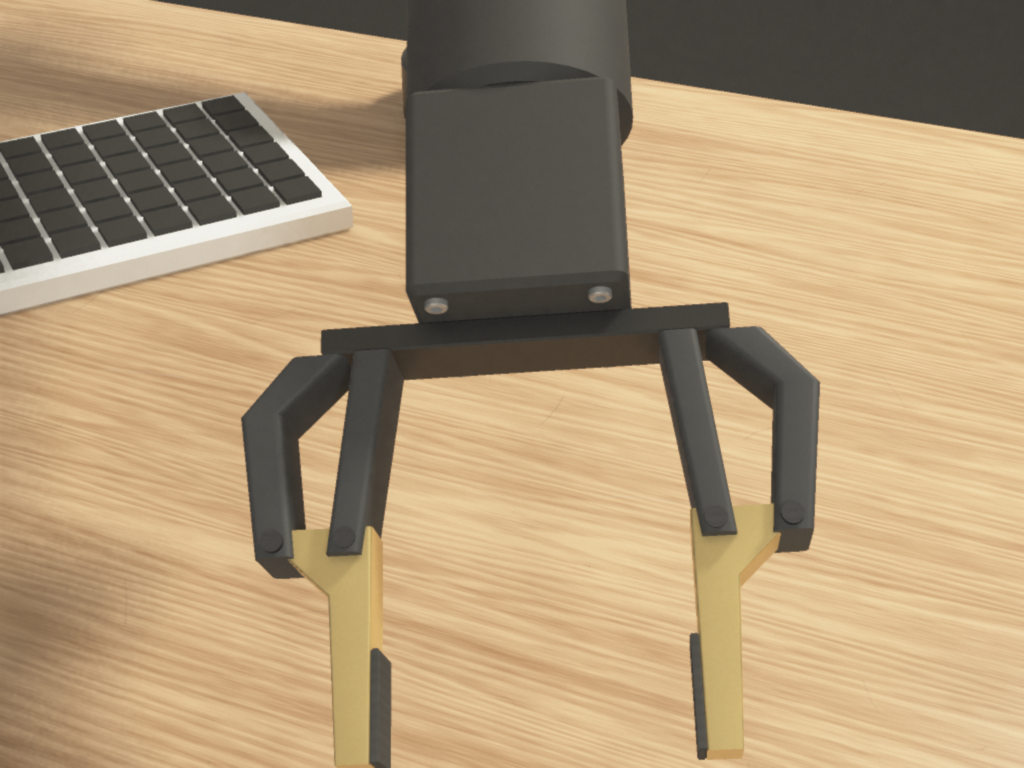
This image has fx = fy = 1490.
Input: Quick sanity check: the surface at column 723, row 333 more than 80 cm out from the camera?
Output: no
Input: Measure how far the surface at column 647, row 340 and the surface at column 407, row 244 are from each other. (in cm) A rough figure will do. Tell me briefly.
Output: Best guess: 5 cm.
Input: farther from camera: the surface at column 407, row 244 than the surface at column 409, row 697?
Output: no
